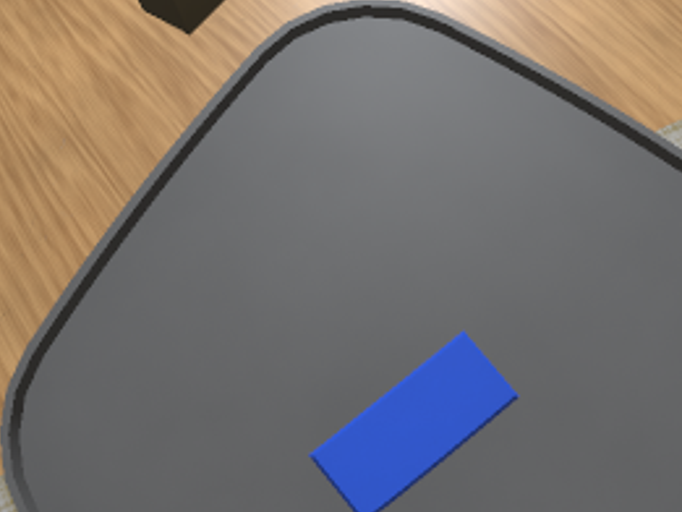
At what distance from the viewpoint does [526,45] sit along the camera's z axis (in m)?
0.239

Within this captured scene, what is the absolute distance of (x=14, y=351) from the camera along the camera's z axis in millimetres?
217

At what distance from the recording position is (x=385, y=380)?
0.199 metres

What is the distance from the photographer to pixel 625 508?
0.178m

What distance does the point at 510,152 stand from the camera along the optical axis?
220 mm

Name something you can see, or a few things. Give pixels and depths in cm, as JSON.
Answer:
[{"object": "tray", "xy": [330, 296], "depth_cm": 20.9}, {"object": "block", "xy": [414, 427], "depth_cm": 16.0}]

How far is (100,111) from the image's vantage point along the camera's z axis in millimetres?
246
